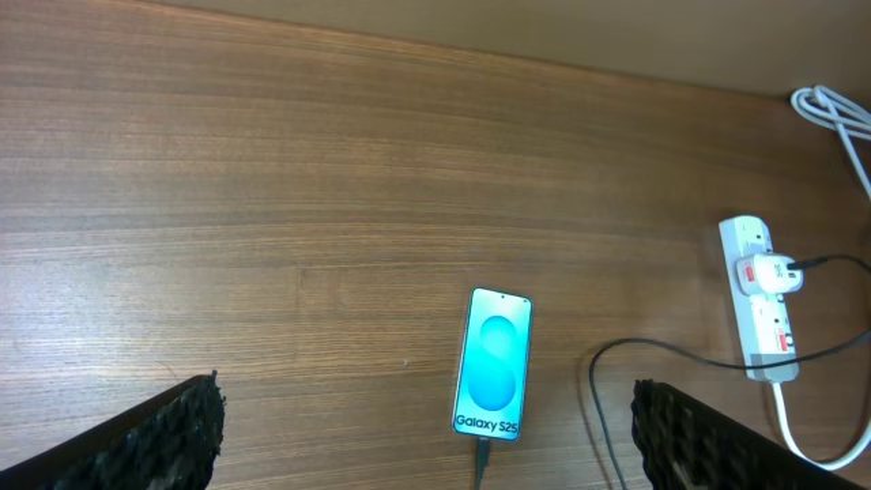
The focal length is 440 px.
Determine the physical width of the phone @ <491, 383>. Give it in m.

0.070 m

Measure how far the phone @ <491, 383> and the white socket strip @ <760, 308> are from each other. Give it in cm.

Close to 35.9 cm.

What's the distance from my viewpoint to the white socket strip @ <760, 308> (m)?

I'd say 0.536 m.

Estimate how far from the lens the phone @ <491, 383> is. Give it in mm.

I'd estimate 445 mm.

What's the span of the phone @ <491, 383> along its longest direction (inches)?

5.7 in or so.

